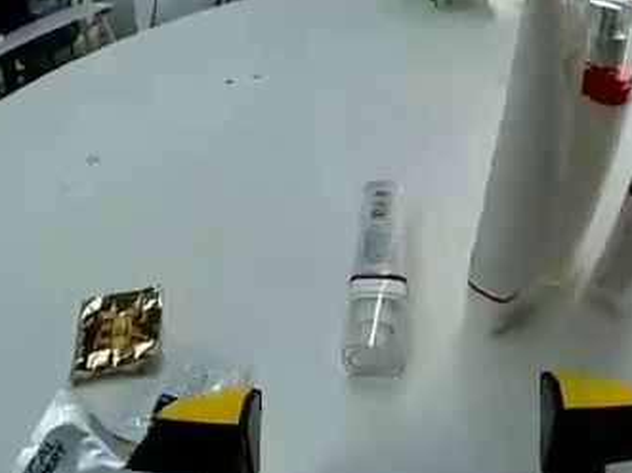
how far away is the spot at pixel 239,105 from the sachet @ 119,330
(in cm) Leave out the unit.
29.1
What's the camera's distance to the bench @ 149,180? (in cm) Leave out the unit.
33.9
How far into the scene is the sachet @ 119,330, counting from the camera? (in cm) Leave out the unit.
22.1
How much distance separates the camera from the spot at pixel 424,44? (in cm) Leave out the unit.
54.6
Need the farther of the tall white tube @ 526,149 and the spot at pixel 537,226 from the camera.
spot at pixel 537,226
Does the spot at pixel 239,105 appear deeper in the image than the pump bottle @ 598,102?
Yes
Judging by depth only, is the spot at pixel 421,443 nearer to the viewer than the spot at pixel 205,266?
Yes
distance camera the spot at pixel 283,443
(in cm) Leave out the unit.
16.8
